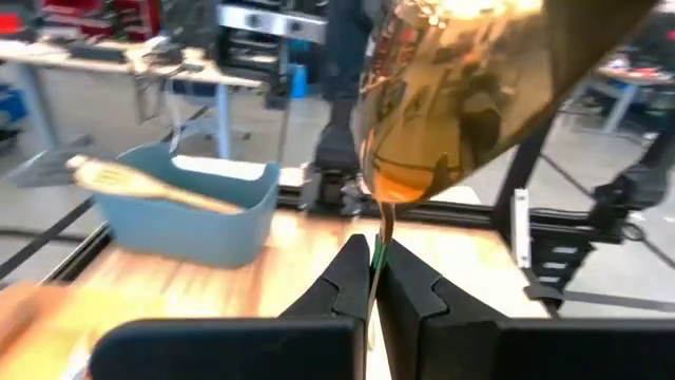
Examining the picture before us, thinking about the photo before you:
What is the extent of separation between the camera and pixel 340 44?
0.511 ft

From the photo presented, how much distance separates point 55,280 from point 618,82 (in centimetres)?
574.1

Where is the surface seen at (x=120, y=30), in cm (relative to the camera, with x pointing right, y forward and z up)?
(-152.2, 234.1, 113.3)

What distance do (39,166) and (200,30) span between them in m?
1.490

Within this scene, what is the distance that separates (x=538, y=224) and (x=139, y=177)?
2.577 ft

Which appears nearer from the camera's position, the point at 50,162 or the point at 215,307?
the point at 215,307

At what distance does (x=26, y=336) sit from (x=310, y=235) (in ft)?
1.350

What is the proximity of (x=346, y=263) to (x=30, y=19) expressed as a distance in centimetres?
315.1

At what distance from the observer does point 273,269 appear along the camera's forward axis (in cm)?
56.1

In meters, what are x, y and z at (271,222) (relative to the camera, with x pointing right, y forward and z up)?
(-0.125, 0.619, -0.052)

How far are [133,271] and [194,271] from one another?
89 millimetres

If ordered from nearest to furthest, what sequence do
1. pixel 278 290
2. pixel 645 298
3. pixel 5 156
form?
pixel 278 290
pixel 645 298
pixel 5 156

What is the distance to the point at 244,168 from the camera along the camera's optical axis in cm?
83.0

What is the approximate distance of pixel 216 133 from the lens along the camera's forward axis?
288.9 centimetres

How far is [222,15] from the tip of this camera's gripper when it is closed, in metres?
0.132

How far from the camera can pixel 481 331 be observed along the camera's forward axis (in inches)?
1.62

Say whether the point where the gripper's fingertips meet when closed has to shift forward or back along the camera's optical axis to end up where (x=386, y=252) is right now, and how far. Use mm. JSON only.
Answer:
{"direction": "back", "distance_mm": 18}

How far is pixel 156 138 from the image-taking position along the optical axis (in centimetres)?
298.4

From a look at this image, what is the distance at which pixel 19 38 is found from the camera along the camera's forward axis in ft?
6.648

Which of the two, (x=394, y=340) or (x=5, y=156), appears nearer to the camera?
(x=394, y=340)

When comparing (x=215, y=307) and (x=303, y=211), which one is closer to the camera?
(x=215, y=307)

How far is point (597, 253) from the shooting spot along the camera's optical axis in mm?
2278

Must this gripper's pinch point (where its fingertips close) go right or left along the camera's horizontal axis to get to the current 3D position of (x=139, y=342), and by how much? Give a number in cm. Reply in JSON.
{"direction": "left", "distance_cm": 3.1}

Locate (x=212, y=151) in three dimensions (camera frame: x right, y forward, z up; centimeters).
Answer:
(-103.8, 276.9, 34.3)

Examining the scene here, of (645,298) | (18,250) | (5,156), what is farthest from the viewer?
(5,156)

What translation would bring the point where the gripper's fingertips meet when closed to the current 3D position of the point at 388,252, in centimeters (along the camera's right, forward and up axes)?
(0.3, -1.8, 0.3)

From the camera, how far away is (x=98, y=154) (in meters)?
2.620
